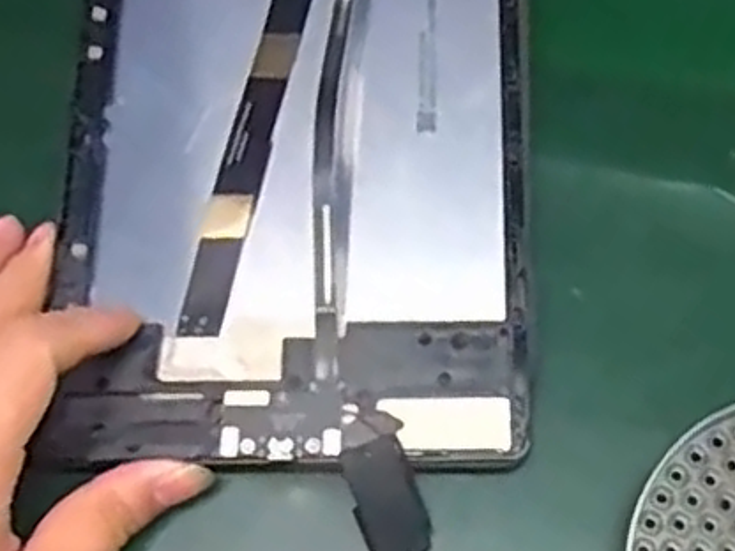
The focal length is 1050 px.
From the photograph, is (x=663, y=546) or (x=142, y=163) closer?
(x=663, y=546)

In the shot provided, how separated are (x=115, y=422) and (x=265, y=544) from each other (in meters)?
0.059

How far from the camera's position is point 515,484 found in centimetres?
32.9

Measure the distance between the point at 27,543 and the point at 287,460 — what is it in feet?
0.247

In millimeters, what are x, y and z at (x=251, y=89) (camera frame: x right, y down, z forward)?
(-37, -62, 374)

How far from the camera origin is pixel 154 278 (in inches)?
13.76

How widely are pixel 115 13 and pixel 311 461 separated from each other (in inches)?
6.95

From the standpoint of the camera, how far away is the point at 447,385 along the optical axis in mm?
325

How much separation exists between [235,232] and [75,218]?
5.3cm

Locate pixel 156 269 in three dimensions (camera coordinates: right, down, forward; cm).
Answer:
(-6.6, -0.1, 35.0)

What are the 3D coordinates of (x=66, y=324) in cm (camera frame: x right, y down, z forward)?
(-8.4, 1.5, 31.5)

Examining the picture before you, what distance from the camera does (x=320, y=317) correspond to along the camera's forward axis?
0.332 m

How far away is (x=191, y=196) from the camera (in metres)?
0.359

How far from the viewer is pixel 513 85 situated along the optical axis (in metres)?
0.370

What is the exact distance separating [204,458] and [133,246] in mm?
76

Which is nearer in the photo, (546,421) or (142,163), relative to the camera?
(546,421)

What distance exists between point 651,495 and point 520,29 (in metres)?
0.174

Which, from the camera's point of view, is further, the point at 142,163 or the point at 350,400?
the point at 142,163

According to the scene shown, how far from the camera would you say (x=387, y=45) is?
1.259ft

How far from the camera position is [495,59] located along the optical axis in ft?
1.219

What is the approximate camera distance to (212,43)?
0.382 meters
